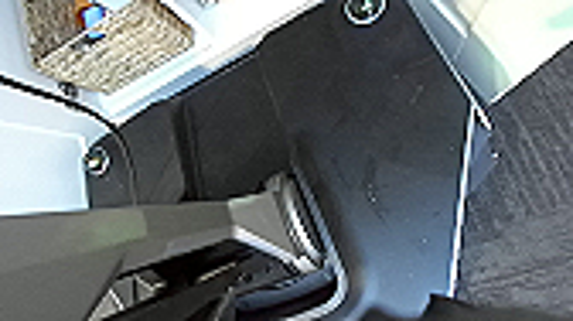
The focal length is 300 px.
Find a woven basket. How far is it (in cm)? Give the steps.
Position in the image: (148, 35)
Opposite edges: (32, 46), (189, 46)
Apparent size = 189 − 32 = 157 px
True size ≈ 35.1 cm
Depth = focal length × true size ÷ apparent size = 300 × 35.1 ÷ 157 = 67.1 cm
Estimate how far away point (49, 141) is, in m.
0.661
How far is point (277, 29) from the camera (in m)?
0.487
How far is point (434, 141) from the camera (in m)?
0.366
